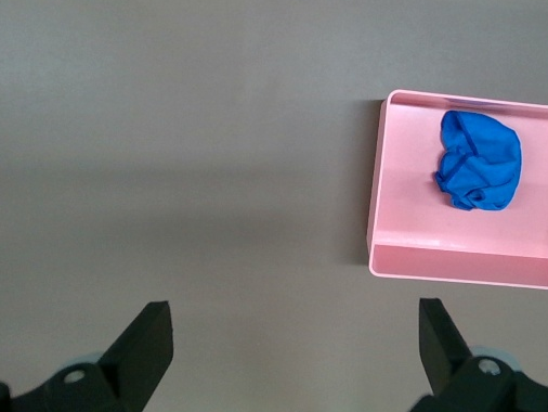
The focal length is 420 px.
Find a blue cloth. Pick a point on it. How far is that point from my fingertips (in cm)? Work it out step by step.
Where the fingertips would meet: pixel (295, 307), depth ≈ 16.4 cm
Blue cloth: pixel (478, 171), depth ≈ 59.0 cm
Forward = object depth - fingertip depth = 59.0 - 16.4 = 42.6 cm
Right of the fingertips ≈ 22.9 cm
Down from the fingertips ≈ -3.5 cm
Total distance = √(forward² + right² + down²) = √(42.6² + 22.9² + (-3.5)²) = 48.5 cm
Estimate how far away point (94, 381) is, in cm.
10.2
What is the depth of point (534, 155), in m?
0.638
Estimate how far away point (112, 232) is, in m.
0.639
